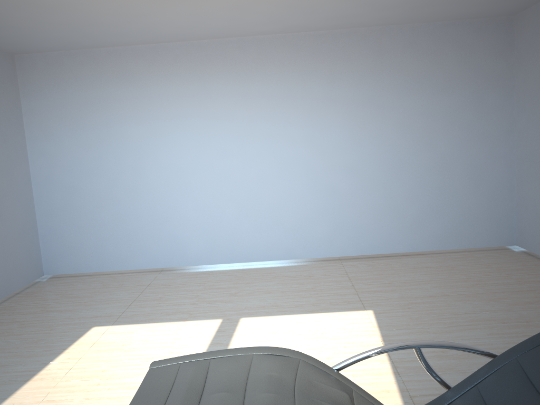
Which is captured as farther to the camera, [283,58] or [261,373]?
[283,58]

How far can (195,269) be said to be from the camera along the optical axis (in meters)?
6.21

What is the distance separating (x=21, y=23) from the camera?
15.2 feet

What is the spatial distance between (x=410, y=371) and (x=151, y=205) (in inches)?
160

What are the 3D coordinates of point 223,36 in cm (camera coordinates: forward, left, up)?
(578, 57, 205)

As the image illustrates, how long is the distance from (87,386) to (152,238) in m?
3.09

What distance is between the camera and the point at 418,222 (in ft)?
20.1

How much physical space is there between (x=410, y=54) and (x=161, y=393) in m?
5.29

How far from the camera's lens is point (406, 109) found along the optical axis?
19.5 feet

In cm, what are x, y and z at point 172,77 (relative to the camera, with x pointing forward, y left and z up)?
(595, 125, 159)

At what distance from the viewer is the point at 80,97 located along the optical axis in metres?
6.01

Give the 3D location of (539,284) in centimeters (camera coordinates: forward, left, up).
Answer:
(468, -270, -82)

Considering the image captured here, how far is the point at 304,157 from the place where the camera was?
6042 millimetres

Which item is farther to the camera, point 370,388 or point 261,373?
point 370,388

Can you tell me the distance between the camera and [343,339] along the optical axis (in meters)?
3.72

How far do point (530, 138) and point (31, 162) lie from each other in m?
6.27

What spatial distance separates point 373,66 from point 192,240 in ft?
10.6

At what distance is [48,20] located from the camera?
15.1ft

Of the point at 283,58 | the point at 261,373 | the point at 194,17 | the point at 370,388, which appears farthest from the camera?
the point at 283,58

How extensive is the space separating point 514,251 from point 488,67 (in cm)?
236

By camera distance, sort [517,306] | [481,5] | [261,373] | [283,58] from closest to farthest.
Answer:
[261,373], [517,306], [481,5], [283,58]

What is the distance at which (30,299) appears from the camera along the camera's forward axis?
5.41 meters

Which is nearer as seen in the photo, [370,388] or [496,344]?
[370,388]
